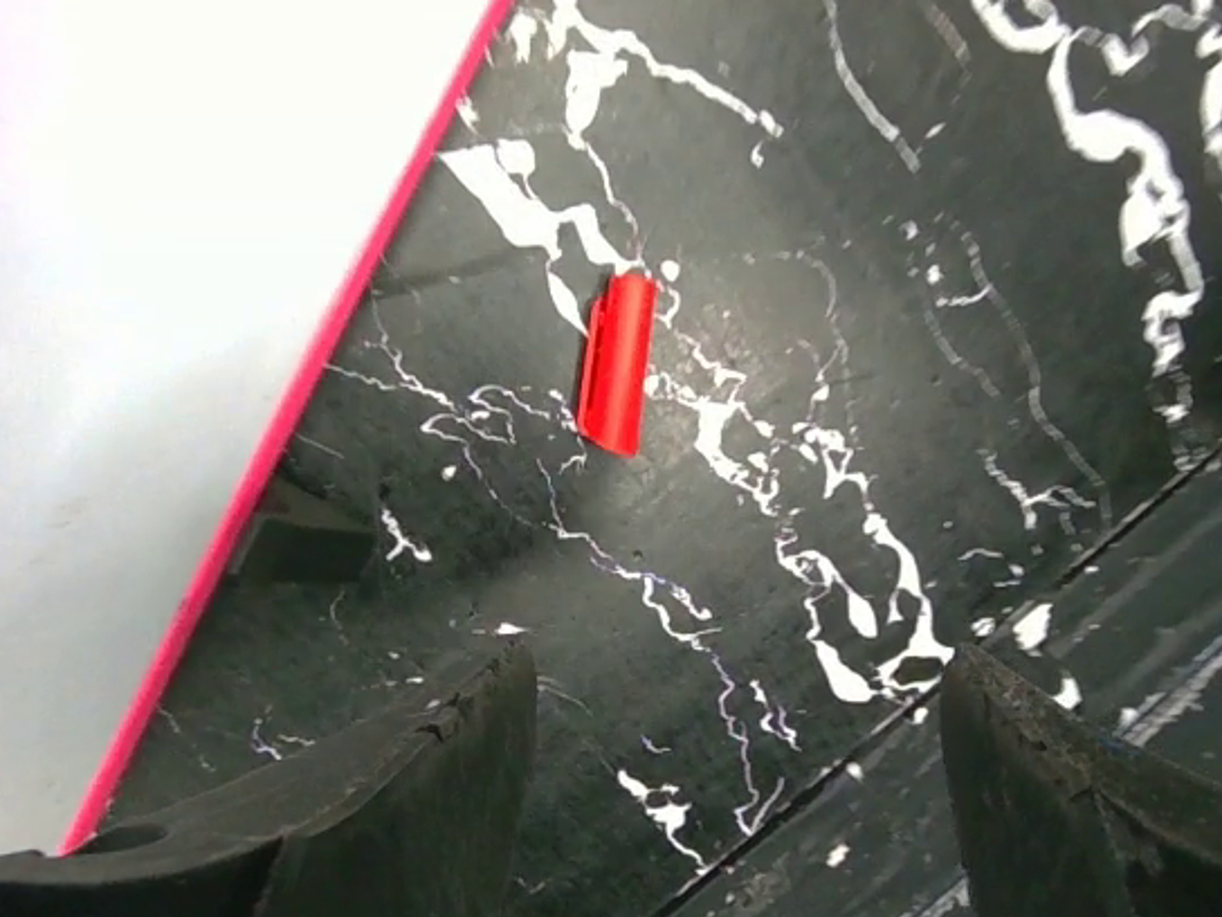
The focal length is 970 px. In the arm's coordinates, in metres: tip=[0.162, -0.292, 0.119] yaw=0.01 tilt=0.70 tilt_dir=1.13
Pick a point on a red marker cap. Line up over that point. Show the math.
Red marker cap: pixel (623, 309)
Where the gripper would land: (592, 519)
Offset right in the picture ≈ 0.008 m
Offset up in the picture ≈ 0.052 m
Picture right, in the arm's axes = (cos(yaw), sin(yaw)) = (cos(0.01), sin(0.01)) = (1.000, 0.010)
Picture up, in the arm's axes = (-sin(yaw), cos(yaw)) = (-0.010, 1.000)
Move = offset right × picture right + offset up × picture up = 0.008 × (1.000, 0.010) + 0.052 × (-0.010, 1.000) = (0.007, 0.052) m
Target = tip + move = (0.162, -0.292) + (0.007, 0.052) = (0.169, -0.240) m
Length of the move = √(0.007² + 0.052²) = 0.052 m
Lined up already (within 0.02 m)? 0.052 ≥ 0.02, so no
